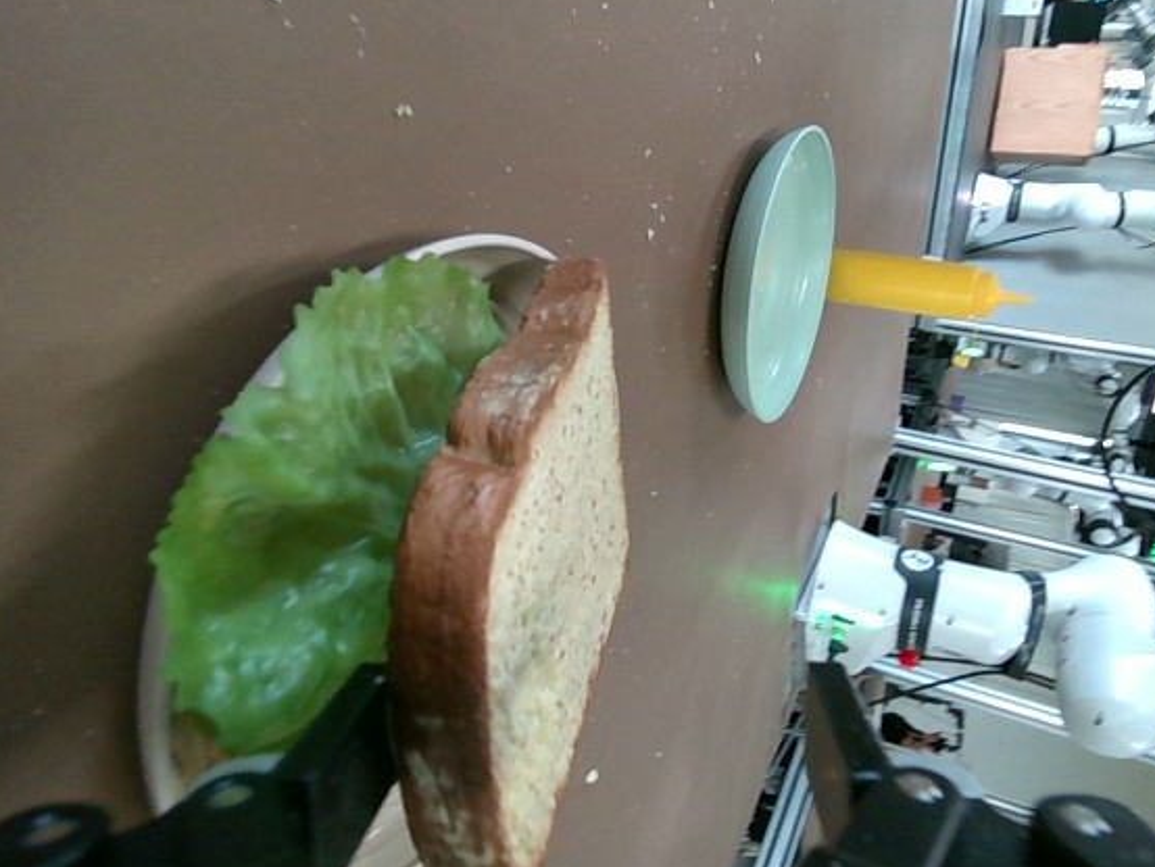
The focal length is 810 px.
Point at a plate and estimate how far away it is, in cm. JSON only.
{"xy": [780, 251], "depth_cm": 56.4}
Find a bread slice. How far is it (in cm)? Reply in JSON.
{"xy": [515, 536], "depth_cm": 14.2}
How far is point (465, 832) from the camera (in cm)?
14.4
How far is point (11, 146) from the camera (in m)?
0.139
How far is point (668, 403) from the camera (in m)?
0.448
